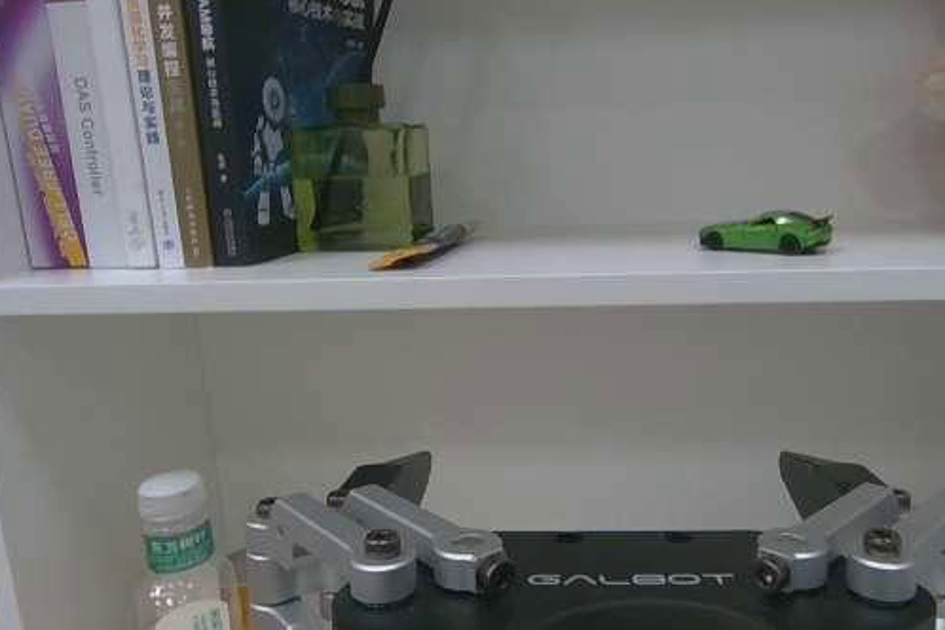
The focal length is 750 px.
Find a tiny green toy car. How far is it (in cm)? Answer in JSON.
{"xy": [778, 232], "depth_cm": 45.0}
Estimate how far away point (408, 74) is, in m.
0.632
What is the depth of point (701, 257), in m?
0.456
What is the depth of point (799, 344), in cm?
65.2
